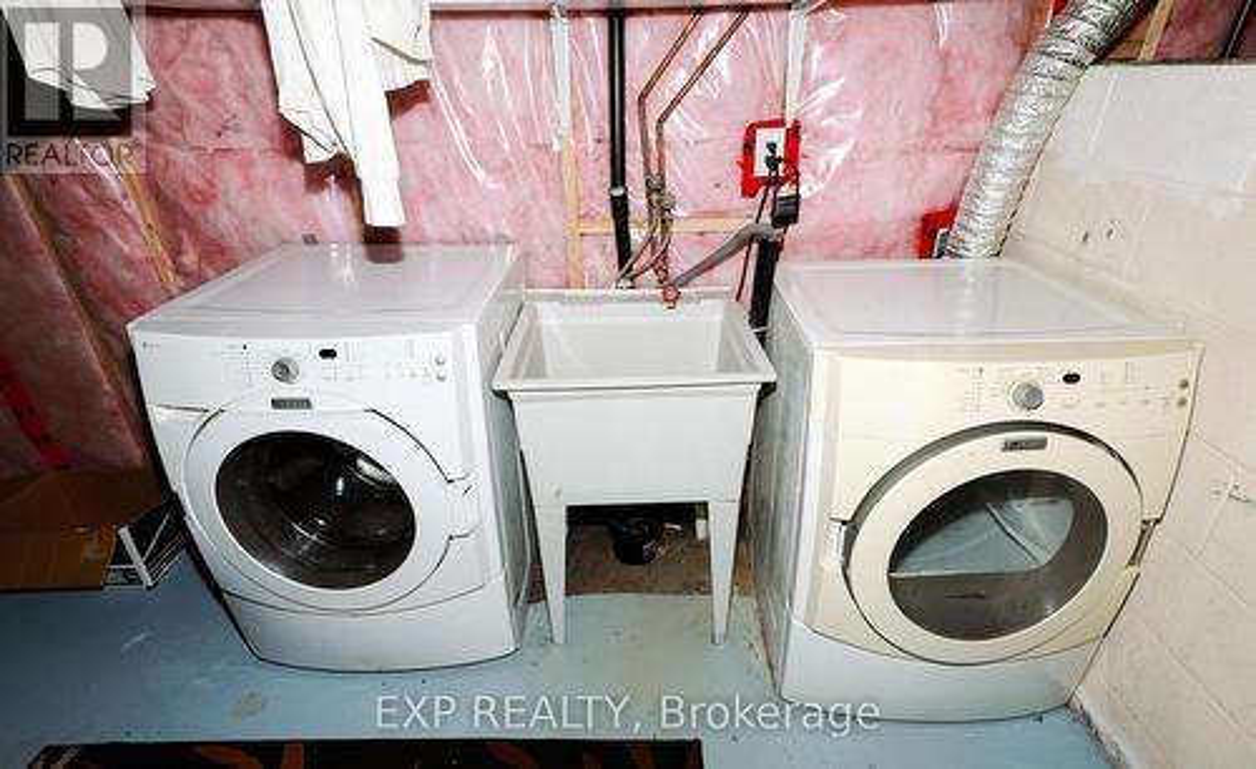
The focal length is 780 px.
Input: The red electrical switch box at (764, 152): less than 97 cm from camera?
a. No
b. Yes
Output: a
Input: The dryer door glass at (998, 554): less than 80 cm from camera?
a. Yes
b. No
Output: b
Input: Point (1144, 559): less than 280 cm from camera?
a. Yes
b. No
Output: a
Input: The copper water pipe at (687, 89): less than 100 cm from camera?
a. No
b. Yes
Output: a
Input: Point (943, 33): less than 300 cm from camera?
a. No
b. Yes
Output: b
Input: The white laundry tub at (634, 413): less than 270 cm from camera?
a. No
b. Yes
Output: b
